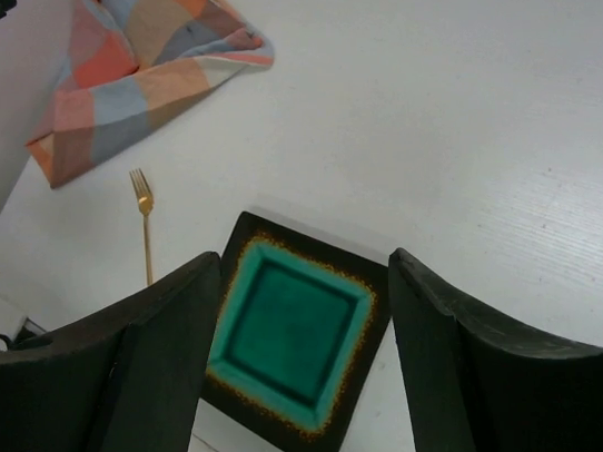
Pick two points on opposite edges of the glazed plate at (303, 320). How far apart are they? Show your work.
Real span ≈ 21.2 cm
Edges: (251, 430), (323, 242)
Span in the image = √((323 - 251)² + (430 - 242)²) = 201 px
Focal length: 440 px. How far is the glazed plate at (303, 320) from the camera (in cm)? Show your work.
Distance = focal length × real span / span in the image = 440 × 21.2 / 201 = 46.4 cm
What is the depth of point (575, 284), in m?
0.401
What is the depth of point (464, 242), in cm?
44.4
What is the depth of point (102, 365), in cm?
6.8
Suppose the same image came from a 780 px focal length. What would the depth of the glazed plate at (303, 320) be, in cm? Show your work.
Distance = focal length × real span / span in the image = 780 × 21.2 / 201 = 82.3 cm
